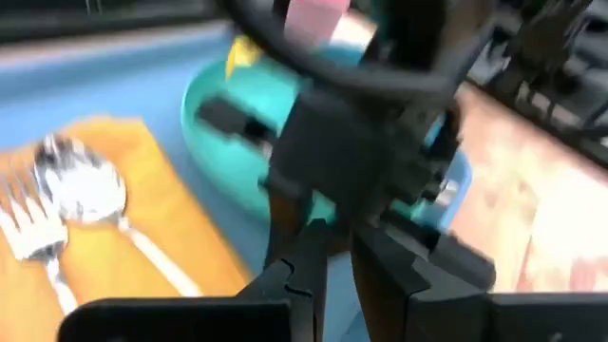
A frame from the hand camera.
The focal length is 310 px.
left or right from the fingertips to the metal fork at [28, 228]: left
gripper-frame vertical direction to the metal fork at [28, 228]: down
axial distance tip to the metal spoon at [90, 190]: 9.0 cm
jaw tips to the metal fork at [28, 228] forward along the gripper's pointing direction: 5.7 cm
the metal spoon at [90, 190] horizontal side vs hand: left
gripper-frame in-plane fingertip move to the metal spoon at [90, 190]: 15.4 cm to the left; 2.4 cm down
